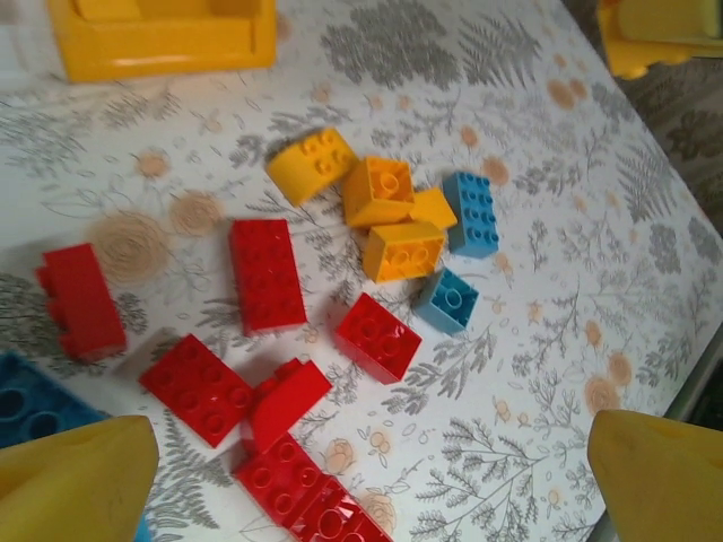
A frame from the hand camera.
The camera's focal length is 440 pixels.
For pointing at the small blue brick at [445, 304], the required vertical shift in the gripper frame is down.
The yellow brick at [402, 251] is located 19.3 centimeters from the end effector's fingertips.
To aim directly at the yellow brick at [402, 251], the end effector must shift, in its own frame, down.
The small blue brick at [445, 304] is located 20.3 centimeters from the end effector's fingertips.
